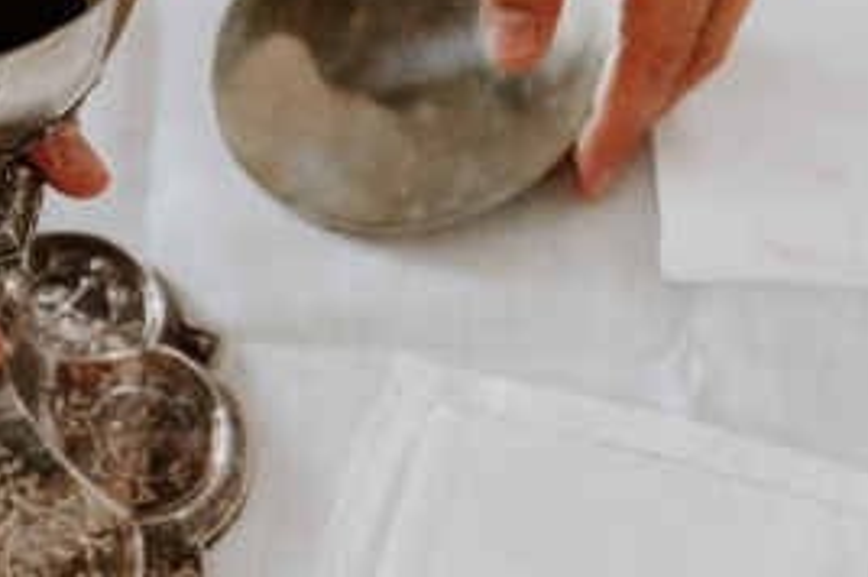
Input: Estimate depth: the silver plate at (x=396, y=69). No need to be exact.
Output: The range from the camera to the silver plate at (x=396, y=69) is 31 inches.
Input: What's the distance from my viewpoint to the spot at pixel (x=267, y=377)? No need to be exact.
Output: The estimated depth of the spot at pixel (x=267, y=377) from the camera is 29 inches.
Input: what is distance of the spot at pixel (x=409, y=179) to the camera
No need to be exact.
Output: From the lens, the spot at pixel (x=409, y=179) is about 30 inches away.
